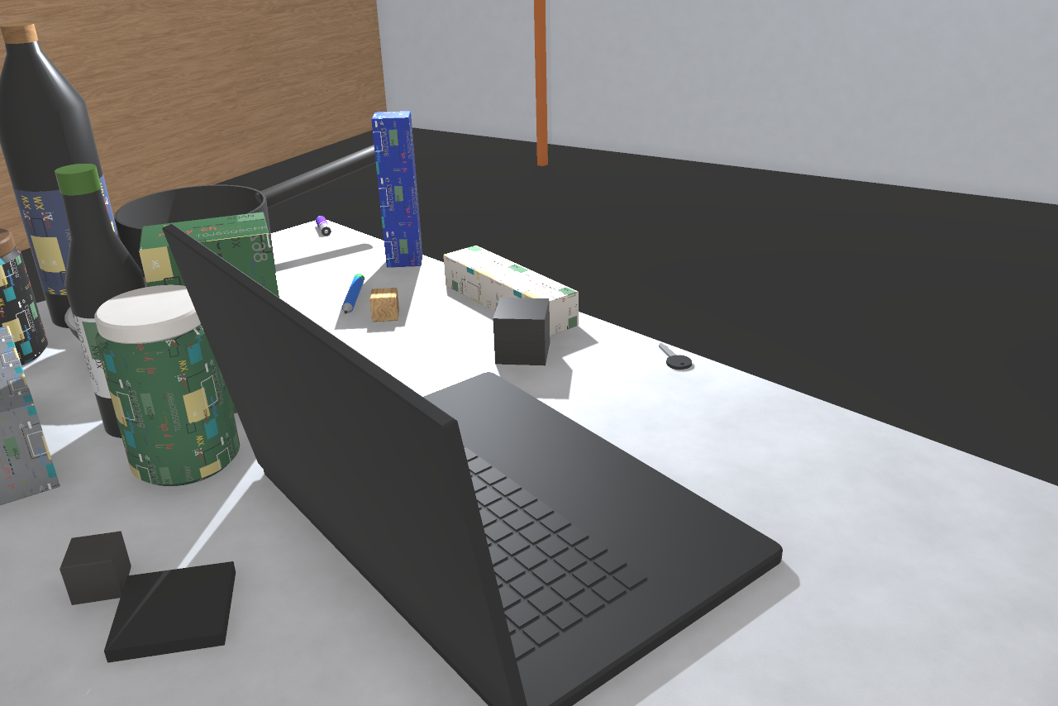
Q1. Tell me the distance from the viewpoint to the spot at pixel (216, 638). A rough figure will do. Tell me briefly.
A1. I'd estimate 566 mm.

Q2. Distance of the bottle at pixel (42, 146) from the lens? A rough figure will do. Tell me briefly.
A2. 907 mm from the camera.

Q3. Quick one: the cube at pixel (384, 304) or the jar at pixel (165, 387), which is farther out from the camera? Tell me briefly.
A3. I think the cube.

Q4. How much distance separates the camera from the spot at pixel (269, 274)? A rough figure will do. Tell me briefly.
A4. Maybe 778 mm.

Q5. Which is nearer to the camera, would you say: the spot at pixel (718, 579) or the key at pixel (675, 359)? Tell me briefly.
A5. The spot at pixel (718, 579), by the look of it.

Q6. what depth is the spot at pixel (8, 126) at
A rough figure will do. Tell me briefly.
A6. Approximately 897 mm.

